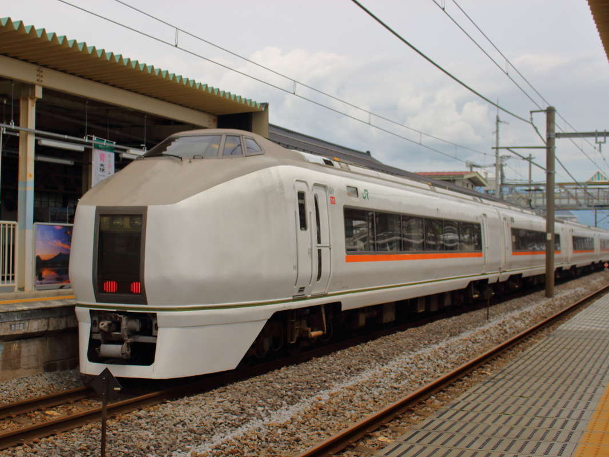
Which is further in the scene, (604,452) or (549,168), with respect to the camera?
(549,168)

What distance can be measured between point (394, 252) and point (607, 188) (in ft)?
151

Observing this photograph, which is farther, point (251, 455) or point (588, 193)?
point (588, 193)

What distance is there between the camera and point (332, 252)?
9.07m

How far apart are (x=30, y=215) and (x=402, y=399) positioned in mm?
7860

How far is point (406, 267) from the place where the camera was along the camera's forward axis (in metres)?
11.7

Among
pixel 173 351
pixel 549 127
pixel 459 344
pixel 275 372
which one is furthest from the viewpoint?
pixel 549 127

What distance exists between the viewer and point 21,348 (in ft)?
25.6

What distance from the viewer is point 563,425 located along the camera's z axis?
5938 mm

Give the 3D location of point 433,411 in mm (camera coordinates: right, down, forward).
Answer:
(1439, 2034, 6750)

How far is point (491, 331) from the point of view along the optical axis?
40.3 feet

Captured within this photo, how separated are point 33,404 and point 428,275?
8.38 metres

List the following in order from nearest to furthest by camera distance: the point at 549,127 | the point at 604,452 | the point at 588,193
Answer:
the point at 604,452 → the point at 549,127 → the point at 588,193

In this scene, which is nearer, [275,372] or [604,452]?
[604,452]

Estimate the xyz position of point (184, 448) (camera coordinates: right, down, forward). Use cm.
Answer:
(-106, 195, 539)

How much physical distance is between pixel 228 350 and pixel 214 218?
1.58 metres

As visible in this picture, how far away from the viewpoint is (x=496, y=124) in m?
42.3

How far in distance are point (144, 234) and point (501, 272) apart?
13.4 meters

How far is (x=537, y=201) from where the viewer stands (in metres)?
60.8

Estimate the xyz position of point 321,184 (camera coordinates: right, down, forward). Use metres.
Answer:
(0.26, -0.65, 9.04)

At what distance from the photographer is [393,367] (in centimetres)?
870

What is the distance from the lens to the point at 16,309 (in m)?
7.72

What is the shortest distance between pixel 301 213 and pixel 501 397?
3.49 metres
